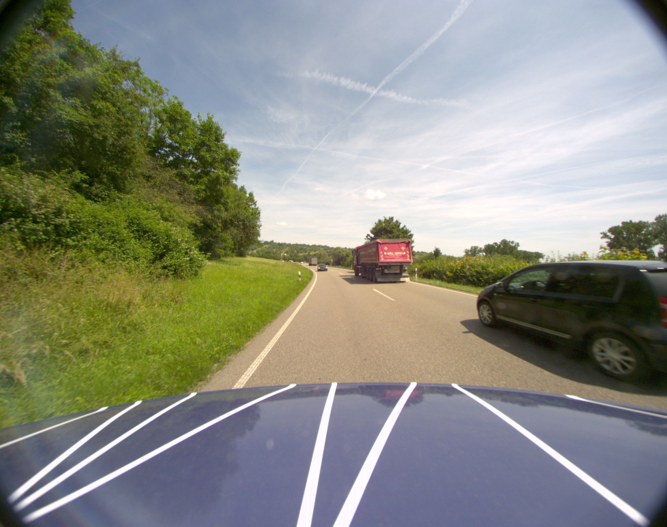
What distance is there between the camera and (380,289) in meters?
14.0

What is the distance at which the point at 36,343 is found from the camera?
3.02 m

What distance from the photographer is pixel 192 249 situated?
10857mm

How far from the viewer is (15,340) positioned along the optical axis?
356 centimetres

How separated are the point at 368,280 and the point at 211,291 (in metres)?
13.2

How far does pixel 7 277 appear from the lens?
4.40m

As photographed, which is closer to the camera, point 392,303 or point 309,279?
point 392,303

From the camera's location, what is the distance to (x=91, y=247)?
20.0 ft

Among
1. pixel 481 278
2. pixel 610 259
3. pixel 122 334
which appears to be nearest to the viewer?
pixel 122 334

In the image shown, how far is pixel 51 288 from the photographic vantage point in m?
4.99

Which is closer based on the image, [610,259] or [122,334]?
[122,334]

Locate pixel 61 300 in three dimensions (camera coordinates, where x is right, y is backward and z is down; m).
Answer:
(-5.20, -4.45, 0.65)

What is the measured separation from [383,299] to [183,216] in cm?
1228

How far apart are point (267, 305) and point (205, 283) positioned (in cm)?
476

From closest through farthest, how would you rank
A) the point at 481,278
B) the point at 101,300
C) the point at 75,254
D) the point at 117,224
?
1. the point at 101,300
2. the point at 75,254
3. the point at 117,224
4. the point at 481,278

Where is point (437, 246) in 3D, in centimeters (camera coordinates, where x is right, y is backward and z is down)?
(2692, -6170, -522)

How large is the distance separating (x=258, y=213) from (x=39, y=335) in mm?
55685

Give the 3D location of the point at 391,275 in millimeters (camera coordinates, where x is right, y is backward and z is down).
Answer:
(3737, -15402, 592)

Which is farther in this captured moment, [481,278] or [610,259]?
[481,278]

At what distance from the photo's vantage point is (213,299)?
29.8 ft

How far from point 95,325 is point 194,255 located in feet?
23.8

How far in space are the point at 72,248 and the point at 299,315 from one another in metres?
6.03

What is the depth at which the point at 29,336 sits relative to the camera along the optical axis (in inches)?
134
